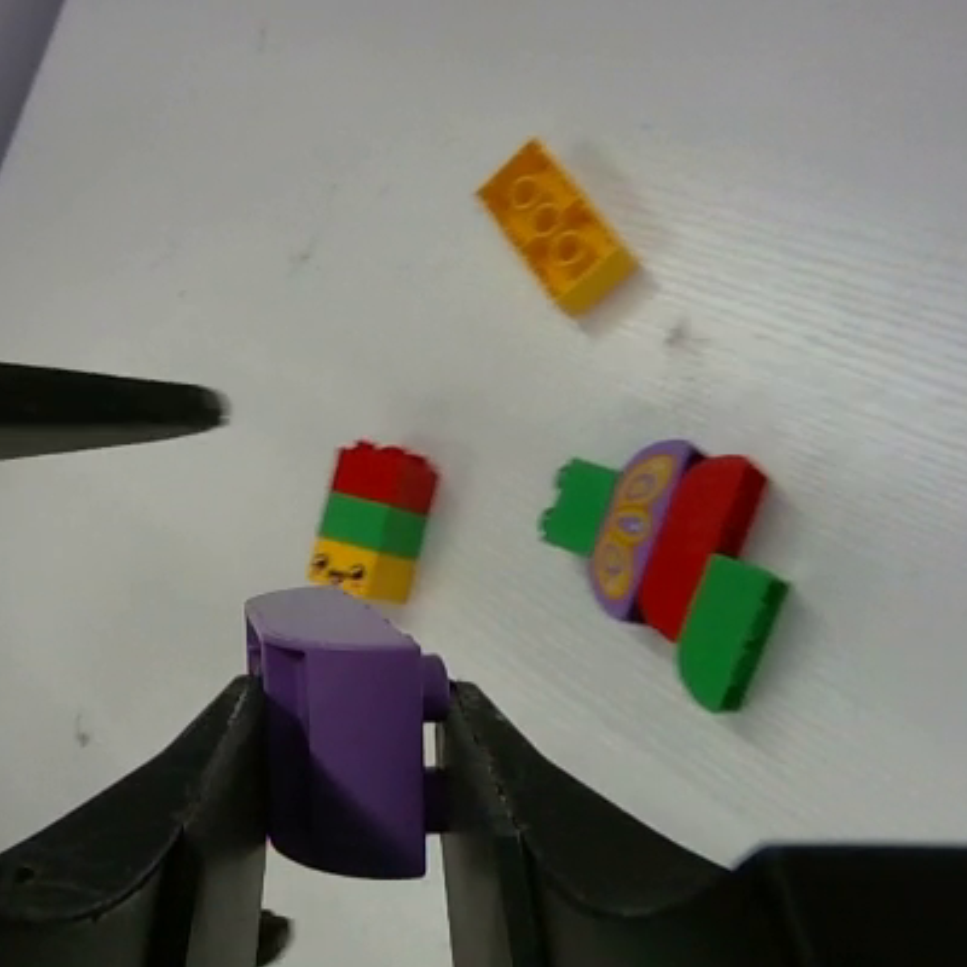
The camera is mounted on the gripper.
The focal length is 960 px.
After rotating the image 180 degrees, is the orange-yellow brick @ <533, 197> on the left or right of the green brick @ <380, 528>?
left
Looking from the bottom of the picture upward, is the purple brick @ <649, 479> seen later than the orange-yellow brick @ <533, 197>?
no
If a laser pointer's dot moved from the orange-yellow brick @ <533, 197> to the green brick @ <380, 528> on a screen displaying this picture, would it travel left or right?
left
